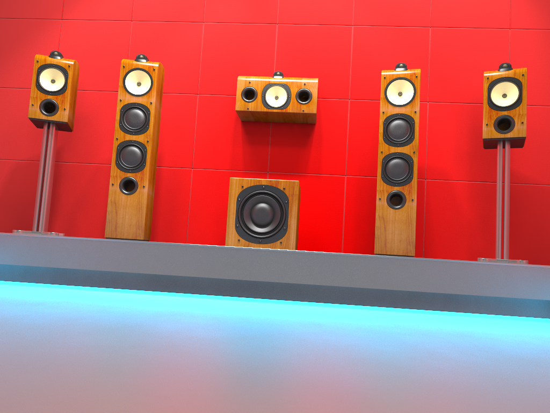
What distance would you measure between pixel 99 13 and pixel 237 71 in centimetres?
106

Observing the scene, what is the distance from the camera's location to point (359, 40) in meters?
3.12

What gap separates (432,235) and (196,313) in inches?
70.0

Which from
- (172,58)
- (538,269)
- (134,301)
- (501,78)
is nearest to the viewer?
(134,301)

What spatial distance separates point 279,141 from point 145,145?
886mm

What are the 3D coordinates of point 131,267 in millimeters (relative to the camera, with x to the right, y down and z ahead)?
(-689, 292, 2283)

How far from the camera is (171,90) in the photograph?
3.19m

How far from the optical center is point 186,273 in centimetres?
226

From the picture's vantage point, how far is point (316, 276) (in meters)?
2.21

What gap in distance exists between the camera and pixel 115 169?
2575mm

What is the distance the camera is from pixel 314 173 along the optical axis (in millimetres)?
3056

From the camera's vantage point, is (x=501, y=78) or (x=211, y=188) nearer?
(x=501, y=78)

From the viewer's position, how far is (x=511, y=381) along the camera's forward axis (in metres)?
0.99

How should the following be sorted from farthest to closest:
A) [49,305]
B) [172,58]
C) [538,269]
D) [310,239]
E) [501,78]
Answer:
[172,58], [310,239], [501,78], [538,269], [49,305]

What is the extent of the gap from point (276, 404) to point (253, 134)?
249cm

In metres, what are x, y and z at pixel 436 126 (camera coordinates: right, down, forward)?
(1.03, -0.51, 3.03)

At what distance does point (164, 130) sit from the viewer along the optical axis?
3.16m

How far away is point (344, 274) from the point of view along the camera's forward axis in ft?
7.22

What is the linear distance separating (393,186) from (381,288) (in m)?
0.75

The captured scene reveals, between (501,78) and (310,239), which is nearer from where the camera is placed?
(501,78)

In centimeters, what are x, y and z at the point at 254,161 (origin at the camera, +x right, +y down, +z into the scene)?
(-13, -29, 309)

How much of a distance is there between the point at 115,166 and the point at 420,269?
165 cm

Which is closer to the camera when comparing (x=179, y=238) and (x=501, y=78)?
(x=501, y=78)
